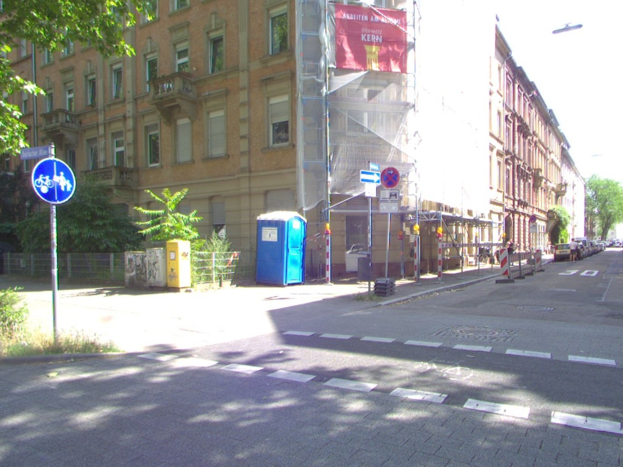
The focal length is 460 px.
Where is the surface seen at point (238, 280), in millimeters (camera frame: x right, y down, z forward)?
(-2228, 1395, 14222)

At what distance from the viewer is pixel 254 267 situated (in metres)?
17.2

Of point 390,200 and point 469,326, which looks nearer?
point 469,326

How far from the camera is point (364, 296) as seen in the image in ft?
40.2

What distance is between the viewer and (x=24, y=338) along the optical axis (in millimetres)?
6827

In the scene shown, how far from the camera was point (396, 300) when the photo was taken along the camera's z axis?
39.3 ft

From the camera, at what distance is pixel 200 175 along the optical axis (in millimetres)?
21612

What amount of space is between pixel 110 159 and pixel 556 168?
2270 inches

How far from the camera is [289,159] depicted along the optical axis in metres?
18.4

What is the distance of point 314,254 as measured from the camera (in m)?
17.6

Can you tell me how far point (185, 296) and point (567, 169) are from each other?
252 ft

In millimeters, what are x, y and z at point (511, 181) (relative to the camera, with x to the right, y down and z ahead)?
(16167, -4014, 36457)

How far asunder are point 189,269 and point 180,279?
360 millimetres

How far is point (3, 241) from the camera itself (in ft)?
72.6

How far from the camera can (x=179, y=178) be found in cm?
2244

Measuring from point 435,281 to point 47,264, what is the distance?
15.4 m

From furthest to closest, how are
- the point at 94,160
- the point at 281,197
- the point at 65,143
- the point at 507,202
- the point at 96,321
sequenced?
the point at 507,202 → the point at 65,143 → the point at 94,160 → the point at 281,197 → the point at 96,321

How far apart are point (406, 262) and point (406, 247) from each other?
0.59 meters

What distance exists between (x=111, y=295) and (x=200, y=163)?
10298 mm

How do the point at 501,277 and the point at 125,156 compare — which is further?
the point at 125,156

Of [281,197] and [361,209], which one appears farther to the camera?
[281,197]

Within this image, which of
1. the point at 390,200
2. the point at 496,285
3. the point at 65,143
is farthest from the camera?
the point at 65,143

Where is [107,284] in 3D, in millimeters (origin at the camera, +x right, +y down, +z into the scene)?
(-6529, 1574, 15063)
